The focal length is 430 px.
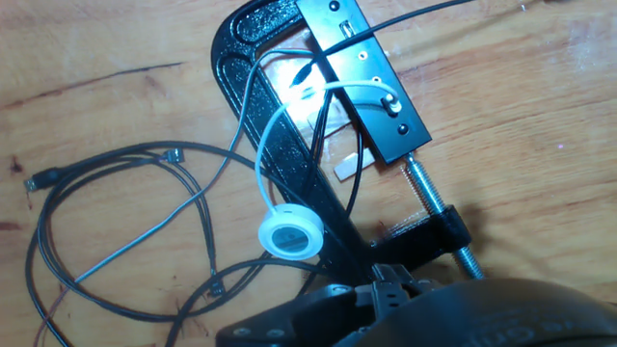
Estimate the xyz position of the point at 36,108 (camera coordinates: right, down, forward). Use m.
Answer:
(-0.277, -0.066, 0.435)

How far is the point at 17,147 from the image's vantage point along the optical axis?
43.8 centimetres

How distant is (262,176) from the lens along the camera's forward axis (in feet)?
1.418

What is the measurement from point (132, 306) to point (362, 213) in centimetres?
25.1

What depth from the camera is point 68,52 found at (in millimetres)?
430

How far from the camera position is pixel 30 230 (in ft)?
1.452

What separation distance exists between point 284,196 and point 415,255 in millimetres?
139

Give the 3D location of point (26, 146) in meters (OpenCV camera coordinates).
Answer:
(-0.288, -0.028, 0.437)

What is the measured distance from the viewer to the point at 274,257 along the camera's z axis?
1.442 feet

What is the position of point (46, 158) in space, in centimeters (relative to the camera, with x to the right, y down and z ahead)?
(-26.8, -1.7, 43.7)

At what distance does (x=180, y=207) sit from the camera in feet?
1.418

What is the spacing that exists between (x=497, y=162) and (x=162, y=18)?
35.6cm

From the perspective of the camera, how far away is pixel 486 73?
423 millimetres

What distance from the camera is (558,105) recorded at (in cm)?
42.4

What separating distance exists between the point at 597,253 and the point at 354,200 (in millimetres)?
247

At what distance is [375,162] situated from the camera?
1.413ft

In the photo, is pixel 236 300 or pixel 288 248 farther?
pixel 236 300

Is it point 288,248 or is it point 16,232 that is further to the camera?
point 16,232

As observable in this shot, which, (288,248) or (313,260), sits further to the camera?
(313,260)

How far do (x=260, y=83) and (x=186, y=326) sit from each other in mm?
256

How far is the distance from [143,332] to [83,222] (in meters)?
0.127
